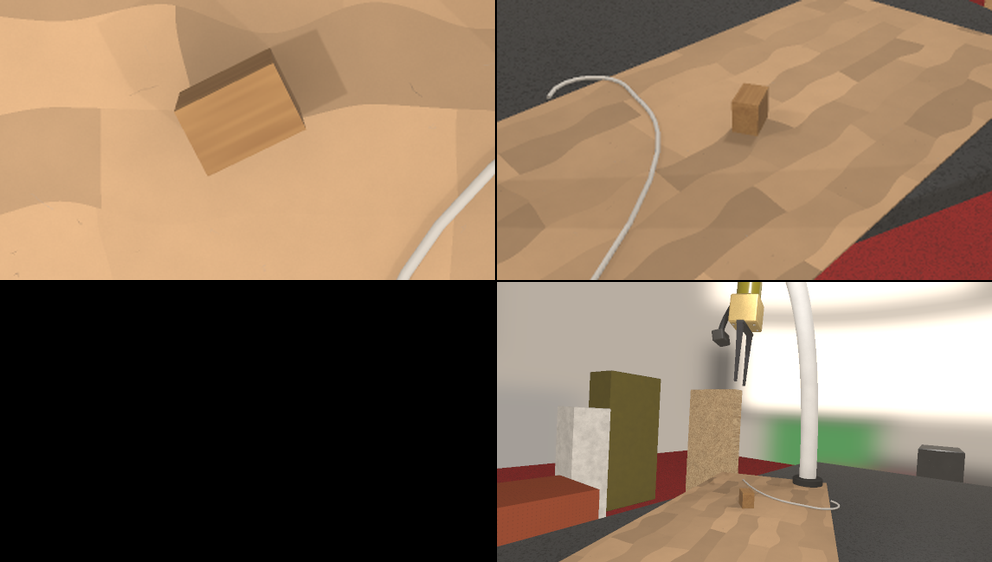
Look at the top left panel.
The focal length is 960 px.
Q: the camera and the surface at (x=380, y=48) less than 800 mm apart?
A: yes
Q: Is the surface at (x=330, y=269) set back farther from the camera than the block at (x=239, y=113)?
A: yes
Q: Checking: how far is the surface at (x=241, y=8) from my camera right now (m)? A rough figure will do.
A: 0.35 m
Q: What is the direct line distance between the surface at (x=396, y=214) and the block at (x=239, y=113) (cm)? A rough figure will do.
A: 8 cm
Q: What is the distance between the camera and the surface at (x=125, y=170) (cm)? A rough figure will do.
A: 36 cm
